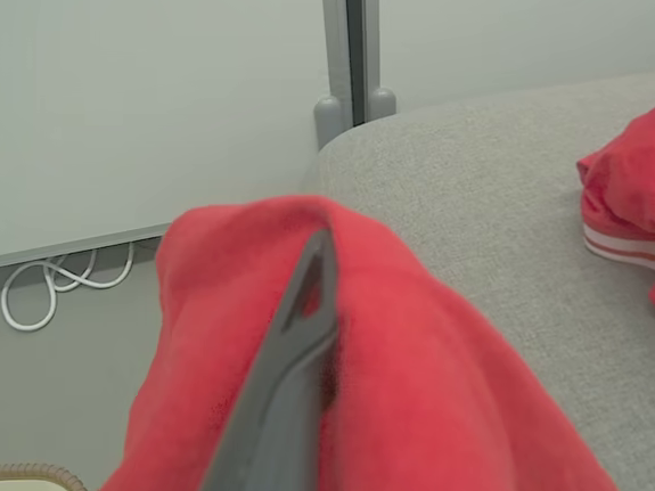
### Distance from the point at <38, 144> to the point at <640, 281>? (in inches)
The point at <640, 281> and the point at <38, 144> sit about 28.9 inches from each other.

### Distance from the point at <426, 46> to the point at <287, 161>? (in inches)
The point at <287, 161> and the point at <426, 46> sit about 10.3 inches from each other.

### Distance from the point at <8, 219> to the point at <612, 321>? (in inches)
The point at <612, 321> and the point at <8, 219> sit about 31.6 inches from each other.

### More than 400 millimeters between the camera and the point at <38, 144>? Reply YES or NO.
YES

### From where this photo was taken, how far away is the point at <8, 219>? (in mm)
The depth of the point at <8, 219> is 804 millimeters.

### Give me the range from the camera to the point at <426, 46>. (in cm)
The point at <426, 46> is at a depth of 76.7 centimeters.

